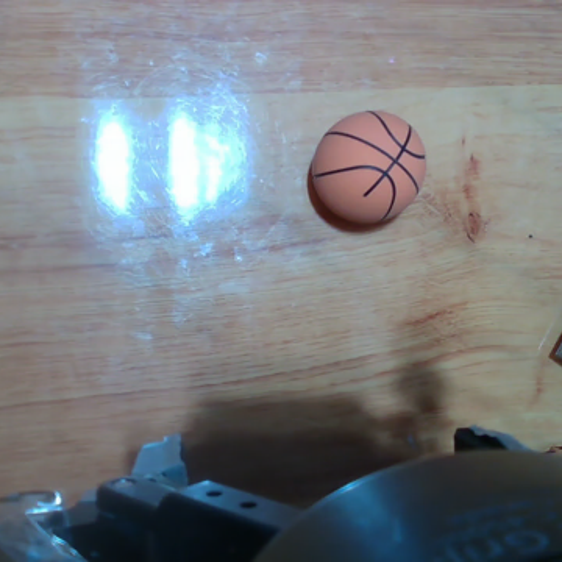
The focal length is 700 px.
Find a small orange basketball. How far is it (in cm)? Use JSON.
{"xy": [370, 166], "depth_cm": 36.5}
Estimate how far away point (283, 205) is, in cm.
42.4
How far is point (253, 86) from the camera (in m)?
0.42
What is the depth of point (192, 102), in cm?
42.3
